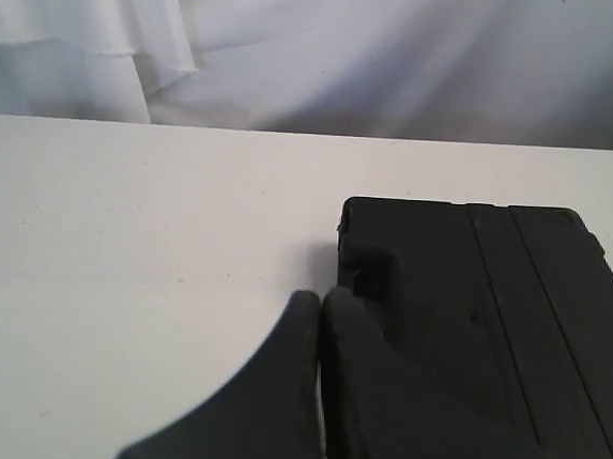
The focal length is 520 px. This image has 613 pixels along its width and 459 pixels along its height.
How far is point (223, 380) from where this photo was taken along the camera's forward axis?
0.398 metres

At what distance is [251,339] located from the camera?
1.405ft

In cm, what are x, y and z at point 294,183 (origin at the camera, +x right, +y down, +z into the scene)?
(-1.4, -5.4, 61.1)

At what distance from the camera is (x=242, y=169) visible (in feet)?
2.087

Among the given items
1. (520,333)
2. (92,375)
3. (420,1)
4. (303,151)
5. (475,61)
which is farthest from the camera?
(475,61)

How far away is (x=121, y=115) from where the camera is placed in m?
0.836

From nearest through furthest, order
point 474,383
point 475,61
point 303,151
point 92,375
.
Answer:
1. point 474,383
2. point 92,375
3. point 303,151
4. point 475,61

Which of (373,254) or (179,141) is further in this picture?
(179,141)

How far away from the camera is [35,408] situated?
0.380m

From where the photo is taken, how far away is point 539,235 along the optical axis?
44.5 cm

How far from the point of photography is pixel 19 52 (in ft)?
2.571

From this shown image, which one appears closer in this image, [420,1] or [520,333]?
[520,333]

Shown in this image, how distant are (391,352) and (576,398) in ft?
0.936

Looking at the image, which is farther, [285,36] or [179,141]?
[285,36]

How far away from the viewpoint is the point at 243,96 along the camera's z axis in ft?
2.819

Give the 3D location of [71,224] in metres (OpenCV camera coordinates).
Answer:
(-0.241, -0.006, 0.548)

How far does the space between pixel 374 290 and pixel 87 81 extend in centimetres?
60.0

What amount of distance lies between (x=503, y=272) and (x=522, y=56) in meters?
0.541

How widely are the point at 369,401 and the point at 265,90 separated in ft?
2.687

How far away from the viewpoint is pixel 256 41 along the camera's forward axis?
2.654 feet

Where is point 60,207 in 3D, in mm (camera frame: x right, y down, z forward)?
(-263, -24, 572)

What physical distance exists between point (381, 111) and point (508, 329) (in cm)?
56.7

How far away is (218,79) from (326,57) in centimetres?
18.1
